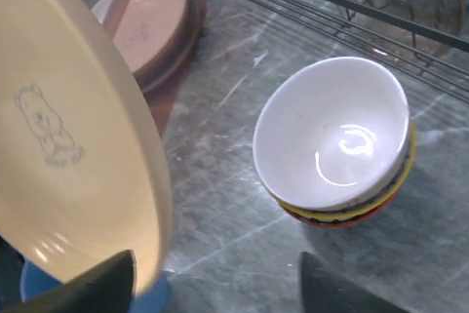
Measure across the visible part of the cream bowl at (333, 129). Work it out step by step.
Physical size ≈ 11.5 cm
Opposite edges: (254, 161), (412, 124)
Apparent size = sqrt((412 - 254)^2 + (161 - 124)^2) = 162 px
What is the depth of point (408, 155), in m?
0.281
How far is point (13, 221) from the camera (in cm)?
25.8
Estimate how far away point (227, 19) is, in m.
0.536
